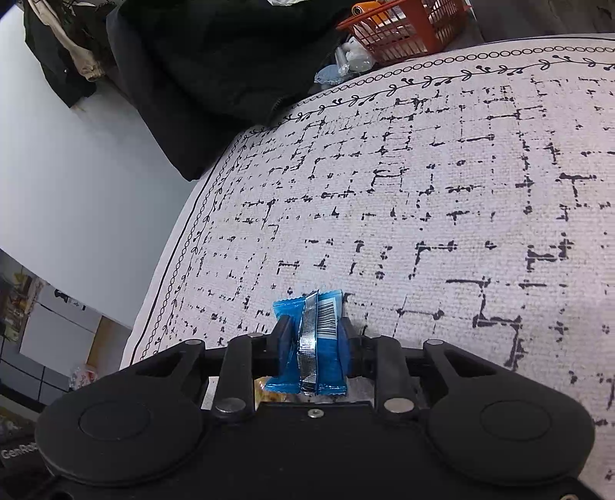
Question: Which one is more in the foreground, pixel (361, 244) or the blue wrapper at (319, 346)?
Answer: the blue wrapper at (319, 346)

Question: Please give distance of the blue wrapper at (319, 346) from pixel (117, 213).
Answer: 126.8 centimetres

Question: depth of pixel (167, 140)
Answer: 37.8 centimetres

